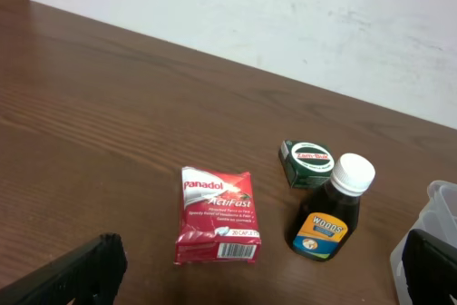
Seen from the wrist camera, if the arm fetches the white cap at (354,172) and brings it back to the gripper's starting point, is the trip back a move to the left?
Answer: yes
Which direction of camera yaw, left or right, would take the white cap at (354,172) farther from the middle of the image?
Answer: left
